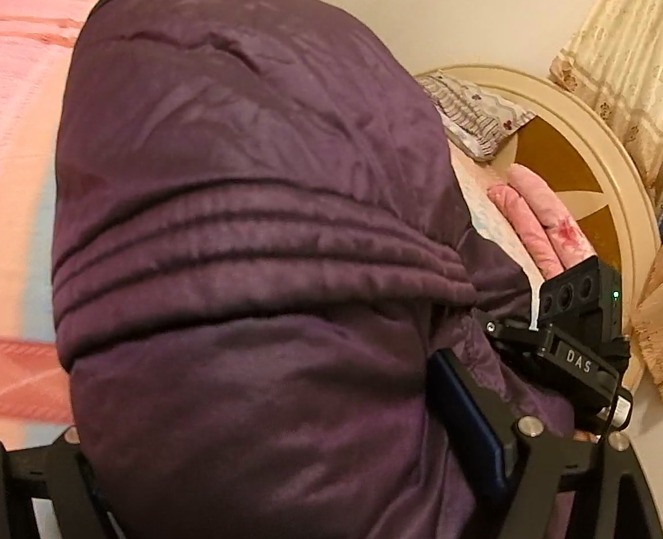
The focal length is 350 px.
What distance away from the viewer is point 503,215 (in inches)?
36.67

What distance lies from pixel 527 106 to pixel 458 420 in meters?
1.58

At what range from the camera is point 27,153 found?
6.77 inches

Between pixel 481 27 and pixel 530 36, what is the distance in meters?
0.30

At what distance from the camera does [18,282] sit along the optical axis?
128mm

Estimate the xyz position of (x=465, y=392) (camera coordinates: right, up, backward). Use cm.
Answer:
(3.7, -3.3, -8.7)

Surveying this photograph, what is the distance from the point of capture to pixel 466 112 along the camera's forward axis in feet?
4.37

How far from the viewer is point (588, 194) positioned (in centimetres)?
104.9

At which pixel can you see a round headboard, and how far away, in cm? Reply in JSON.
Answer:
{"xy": [567, 148], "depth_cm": 110.4}

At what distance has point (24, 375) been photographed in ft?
0.35

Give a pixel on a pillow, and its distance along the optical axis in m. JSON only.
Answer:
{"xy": [475, 120], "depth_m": 1.301}

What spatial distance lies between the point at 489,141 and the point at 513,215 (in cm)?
49.1

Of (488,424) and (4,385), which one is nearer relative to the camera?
(488,424)

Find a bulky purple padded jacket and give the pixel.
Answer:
(252, 171)

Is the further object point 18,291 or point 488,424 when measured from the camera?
point 18,291

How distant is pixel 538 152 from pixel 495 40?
664 mm

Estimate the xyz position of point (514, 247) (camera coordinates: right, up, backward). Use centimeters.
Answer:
(45.3, 5.3, -78.2)

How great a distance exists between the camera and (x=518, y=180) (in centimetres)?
91.8

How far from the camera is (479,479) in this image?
0.233 ft

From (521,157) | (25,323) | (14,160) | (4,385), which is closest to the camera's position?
(4,385)
